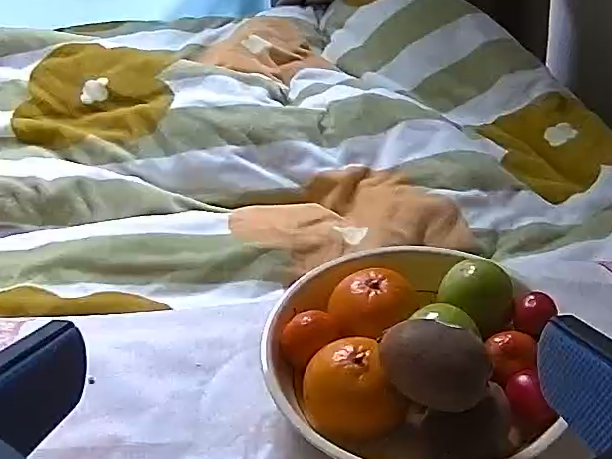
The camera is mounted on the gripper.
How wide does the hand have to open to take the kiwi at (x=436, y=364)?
About 5.7cm.
